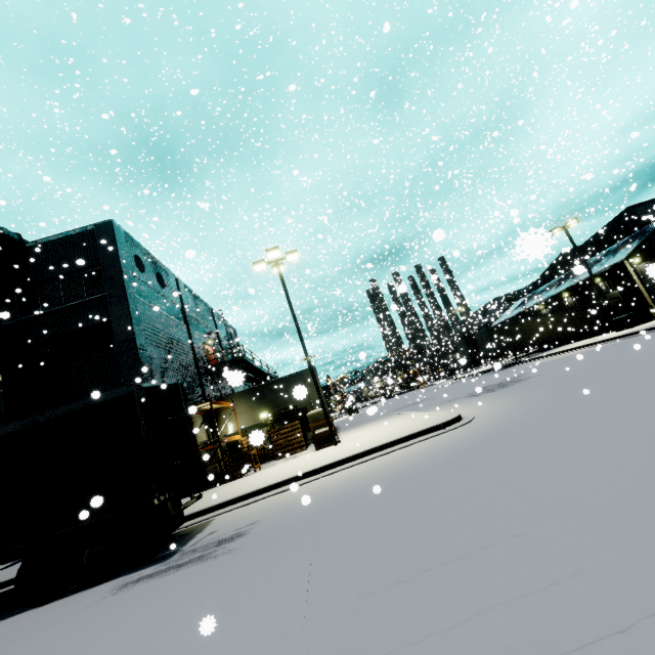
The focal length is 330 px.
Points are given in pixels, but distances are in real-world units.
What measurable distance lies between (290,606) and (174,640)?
140 centimetres

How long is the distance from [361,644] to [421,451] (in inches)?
265

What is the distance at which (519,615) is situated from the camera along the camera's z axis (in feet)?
7.80

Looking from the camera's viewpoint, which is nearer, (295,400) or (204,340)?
(295,400)

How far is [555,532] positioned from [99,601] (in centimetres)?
745

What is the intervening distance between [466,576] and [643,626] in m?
1.31

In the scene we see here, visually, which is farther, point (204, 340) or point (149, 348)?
point (204, 340)

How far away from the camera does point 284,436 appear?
20.3 metres

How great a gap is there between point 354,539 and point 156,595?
342cm

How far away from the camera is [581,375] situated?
12.6 metres

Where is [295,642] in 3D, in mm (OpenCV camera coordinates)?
(-291, 2836, 2951)

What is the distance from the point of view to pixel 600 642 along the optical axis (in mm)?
1982

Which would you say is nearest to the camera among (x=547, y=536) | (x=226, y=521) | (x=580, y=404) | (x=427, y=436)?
(x=547, y=536)

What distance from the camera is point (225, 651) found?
317 cm

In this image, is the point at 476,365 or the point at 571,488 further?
the point at 476,365

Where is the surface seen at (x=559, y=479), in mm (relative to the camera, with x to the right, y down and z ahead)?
(3080, 2019, 4352)

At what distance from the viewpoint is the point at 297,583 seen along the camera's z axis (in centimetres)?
400

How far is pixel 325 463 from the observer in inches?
422

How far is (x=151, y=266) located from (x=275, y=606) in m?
22.5

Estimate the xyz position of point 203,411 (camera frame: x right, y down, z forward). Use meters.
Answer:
(-8.29, 5.63, 21.84)

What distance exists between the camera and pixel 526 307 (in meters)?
41.6

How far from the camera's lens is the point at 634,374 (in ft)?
30.9

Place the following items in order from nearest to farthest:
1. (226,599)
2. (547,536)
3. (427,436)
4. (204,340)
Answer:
1. (547,536)
2. (226,599)
3. (427,436)
4. (204,340)
